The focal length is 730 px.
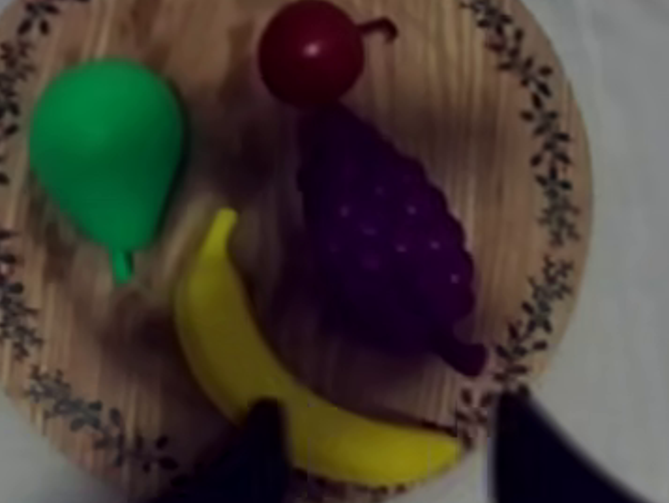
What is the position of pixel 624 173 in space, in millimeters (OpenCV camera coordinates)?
(148, -40, 351)

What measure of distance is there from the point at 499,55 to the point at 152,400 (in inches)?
8.92

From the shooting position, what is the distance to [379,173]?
11.45 inches

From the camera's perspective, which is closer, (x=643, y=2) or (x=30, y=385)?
(x=30, y=385)

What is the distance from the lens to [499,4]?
33.8 cm

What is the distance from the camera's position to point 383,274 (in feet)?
0.927

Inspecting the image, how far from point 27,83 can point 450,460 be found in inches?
9.92

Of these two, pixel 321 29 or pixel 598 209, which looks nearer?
pixel 321 29

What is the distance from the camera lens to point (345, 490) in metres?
0.310

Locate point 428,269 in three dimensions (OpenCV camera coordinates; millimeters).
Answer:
(37, 7, 285)

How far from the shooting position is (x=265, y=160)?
12.83 inches

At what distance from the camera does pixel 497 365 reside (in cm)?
32.5

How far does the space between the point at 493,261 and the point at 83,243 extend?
18.6cm

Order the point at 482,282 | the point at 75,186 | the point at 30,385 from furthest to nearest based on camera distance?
1. the point at 482,282
2. the point at 30,385
3. the point at 75,186

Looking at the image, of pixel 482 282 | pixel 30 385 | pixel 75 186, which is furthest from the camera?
pixel 482 282

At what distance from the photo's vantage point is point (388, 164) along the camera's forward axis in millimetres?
293

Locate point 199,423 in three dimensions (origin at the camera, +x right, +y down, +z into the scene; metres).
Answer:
(-0.060, 0.074, 0.309)

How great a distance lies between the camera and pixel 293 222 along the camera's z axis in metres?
0.326

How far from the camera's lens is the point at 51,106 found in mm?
264

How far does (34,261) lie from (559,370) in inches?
9.84

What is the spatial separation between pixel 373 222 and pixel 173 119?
0.090m

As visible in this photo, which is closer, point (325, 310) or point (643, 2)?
point (325, 310)

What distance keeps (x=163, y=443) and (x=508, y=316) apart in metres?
0.166
